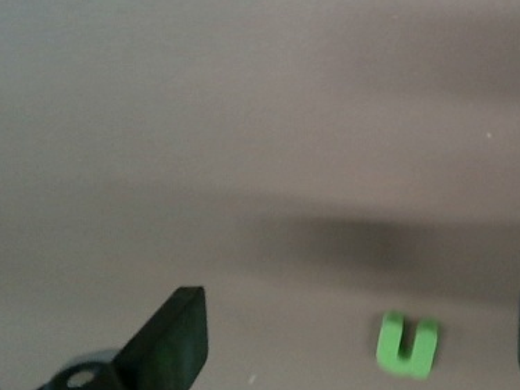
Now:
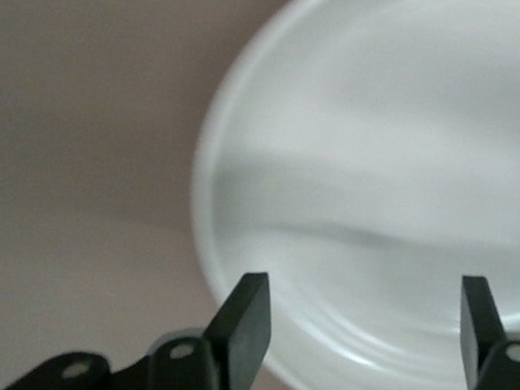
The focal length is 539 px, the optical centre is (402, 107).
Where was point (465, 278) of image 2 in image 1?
on the gripper
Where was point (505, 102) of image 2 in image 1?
out of view
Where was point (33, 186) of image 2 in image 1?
out of view
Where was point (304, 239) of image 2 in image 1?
out of view
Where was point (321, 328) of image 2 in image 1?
out of view
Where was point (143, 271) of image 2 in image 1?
out of view
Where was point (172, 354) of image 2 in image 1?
on the gripper
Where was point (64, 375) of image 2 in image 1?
on the gripper
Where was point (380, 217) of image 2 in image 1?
out of view
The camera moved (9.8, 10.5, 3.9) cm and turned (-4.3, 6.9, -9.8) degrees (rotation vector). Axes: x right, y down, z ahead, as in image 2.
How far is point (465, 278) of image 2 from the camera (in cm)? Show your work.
In image 1: it moves with the camera, so can't triangulate
Depth by eye ≈ 15.1 cm
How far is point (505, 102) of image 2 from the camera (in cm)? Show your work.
In image 1: out of view, so can't triangulate
Depth by eye ≈ 19.1 cm
